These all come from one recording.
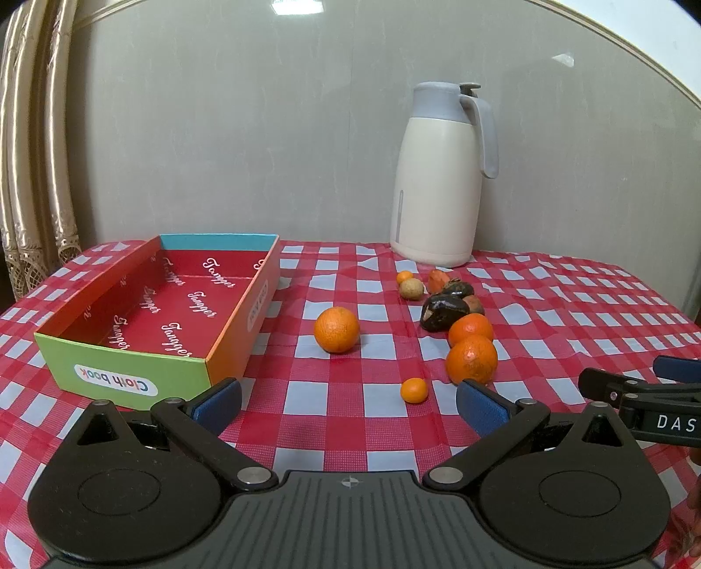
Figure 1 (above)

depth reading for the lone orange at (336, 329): 26.6 cm
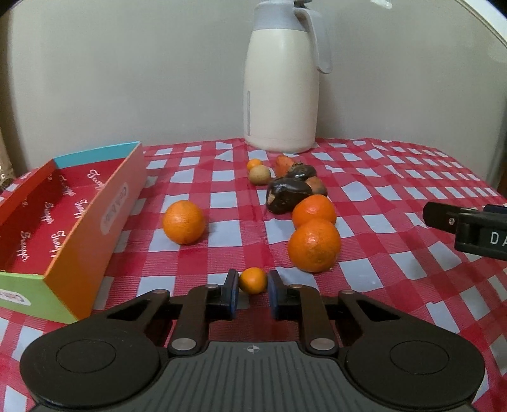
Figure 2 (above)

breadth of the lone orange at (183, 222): 3.9 cm
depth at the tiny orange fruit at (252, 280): 16.2 cm
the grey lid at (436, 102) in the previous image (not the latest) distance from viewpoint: 36.7 cm
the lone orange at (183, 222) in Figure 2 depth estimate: 19.4 cm
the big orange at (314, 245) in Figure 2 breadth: 3.9 cm
